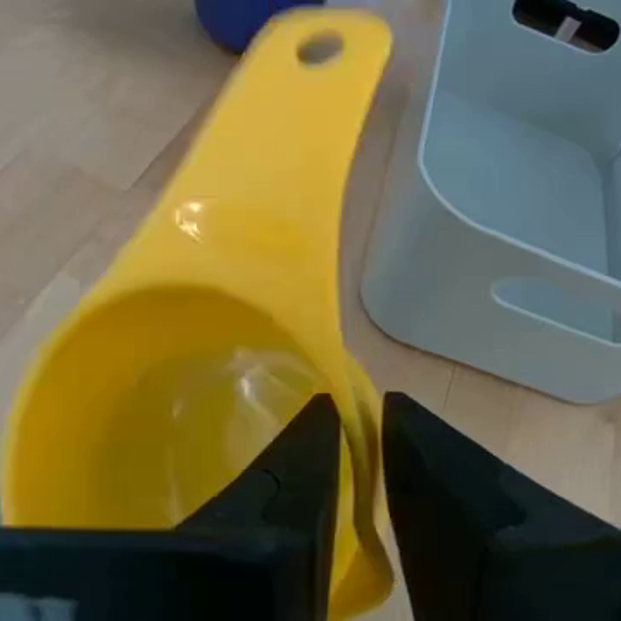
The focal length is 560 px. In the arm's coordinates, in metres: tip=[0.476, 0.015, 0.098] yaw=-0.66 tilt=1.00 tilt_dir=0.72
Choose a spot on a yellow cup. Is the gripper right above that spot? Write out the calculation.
Yellow cup: at (194, 352)
Going straight down, the gripper lands at: (256, 535)
Error right in the image: about -0.032 m
Error up in the image: about 0.018 m
Image right, in the arm's axes = (cos(yaw), sin(yaw)) = (cos(-0.66), sin(-0.66)) = (0.790, -0.613)
Image up, in the arm's axes = (-sin(yaw), cos(yaw)) = (0.613, 0.790)
Move = error right * image right + error up * image up = -0.032 * (0.790, -0.613) + 0.018 * (0.613, 0.790) = (-0.014, 0.034) m
New position = tip + move = (0.476, 0.015) + (-0.014, 0.034) = (0.462, 0.049) m
Distance to move = sqrt((-0.014)^2 + 0.034^2) = 0.037 m
Lined up (within 0.02 m)? 0.037 >= 0.02, so no
